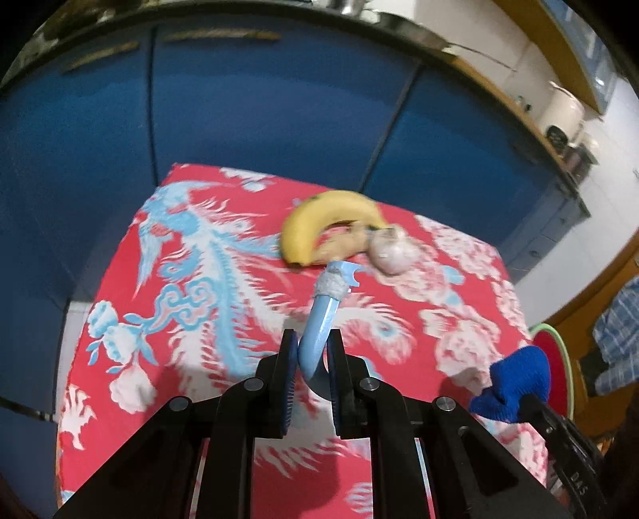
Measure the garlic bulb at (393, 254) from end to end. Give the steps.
Physical span ≈ 5.3 cm
Edges: (377, 230), (404, 271)
Apparent span = √((404 − 377)² + (271 − 230)²) = 49 px
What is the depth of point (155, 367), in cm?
14.5
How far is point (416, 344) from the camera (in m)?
0.216
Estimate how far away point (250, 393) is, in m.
0.073
